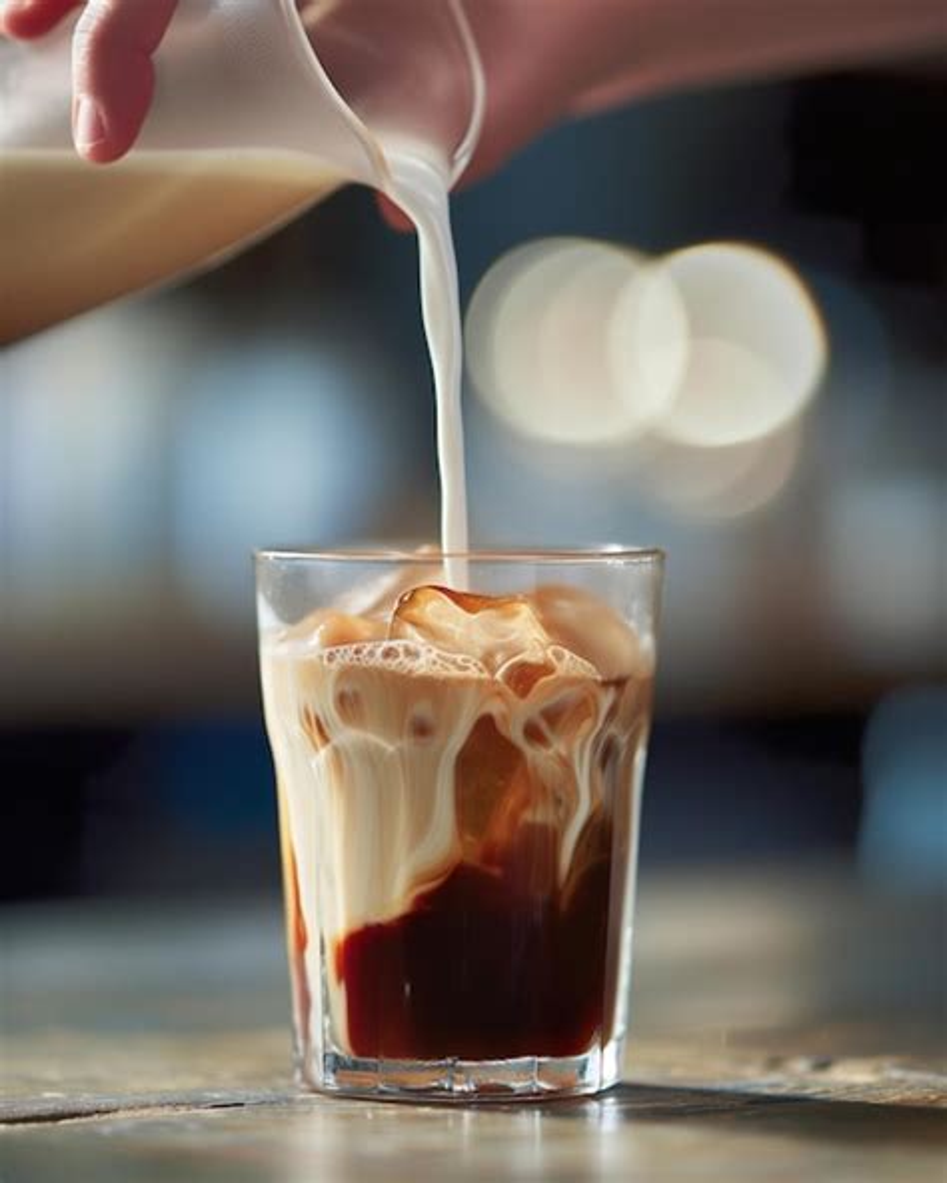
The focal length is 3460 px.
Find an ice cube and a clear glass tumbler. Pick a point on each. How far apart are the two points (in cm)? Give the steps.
Ice cube: pixel (472, 626), depth ≈ 69.5 cm
Clear glass tumbler: pixel (458, 814), depth ≈ 69.4 cm
Difference across the image ≈ 3.8 cm
Depth difference = 69.5 − 69.4 = 0.1 cm
Distance = √(difference across the image² + depth difference²) = √(3.8² + 0.1²) = 3.8 cm
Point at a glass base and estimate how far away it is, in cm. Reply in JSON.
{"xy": [468, 1078], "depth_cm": 69.5}
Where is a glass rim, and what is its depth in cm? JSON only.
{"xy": [466, 556], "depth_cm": 69.7}
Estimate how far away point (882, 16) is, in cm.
100.6
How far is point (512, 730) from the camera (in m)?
0.696
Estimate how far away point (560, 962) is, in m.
0.704
